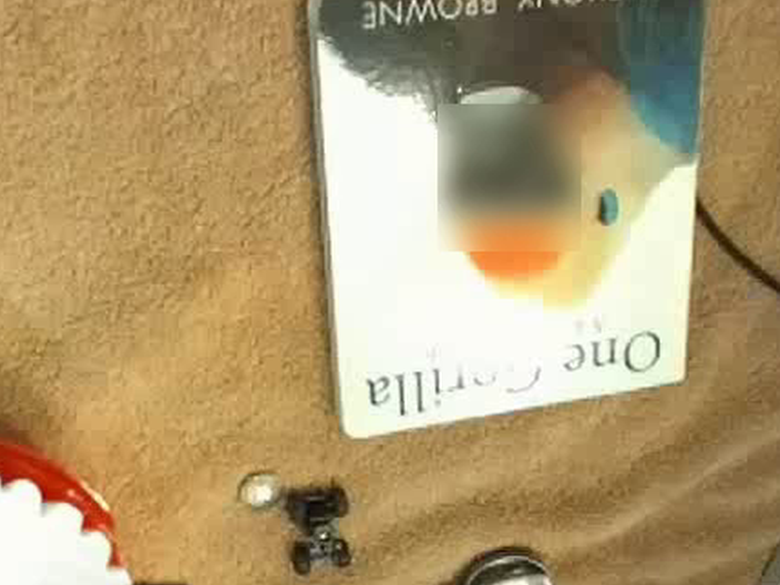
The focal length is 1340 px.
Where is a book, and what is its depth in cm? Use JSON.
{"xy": [503, 71], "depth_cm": 51.7}
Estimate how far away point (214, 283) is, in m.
0.534
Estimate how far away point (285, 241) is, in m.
0.534
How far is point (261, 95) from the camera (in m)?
0.506
